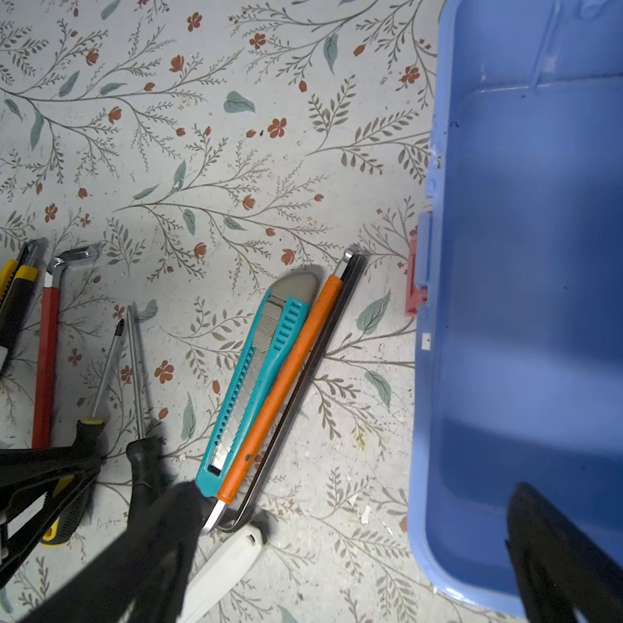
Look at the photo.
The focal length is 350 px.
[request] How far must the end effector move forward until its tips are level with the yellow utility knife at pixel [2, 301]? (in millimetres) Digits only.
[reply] 225
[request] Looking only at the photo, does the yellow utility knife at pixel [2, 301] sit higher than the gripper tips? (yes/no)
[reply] Yes.
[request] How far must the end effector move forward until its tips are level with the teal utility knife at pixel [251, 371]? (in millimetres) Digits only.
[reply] 138
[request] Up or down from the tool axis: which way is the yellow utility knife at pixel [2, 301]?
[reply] down
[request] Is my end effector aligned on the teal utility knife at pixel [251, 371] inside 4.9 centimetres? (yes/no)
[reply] No.
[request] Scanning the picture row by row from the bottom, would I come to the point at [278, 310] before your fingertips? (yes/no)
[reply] No.
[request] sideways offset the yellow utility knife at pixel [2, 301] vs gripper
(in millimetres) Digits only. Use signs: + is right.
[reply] -315
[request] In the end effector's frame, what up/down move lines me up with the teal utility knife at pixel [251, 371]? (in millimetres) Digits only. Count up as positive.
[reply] -63
